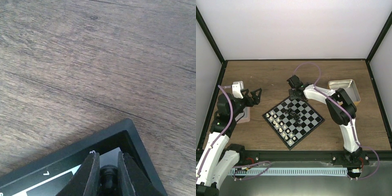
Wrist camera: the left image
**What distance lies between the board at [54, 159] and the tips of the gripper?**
about 35 mm

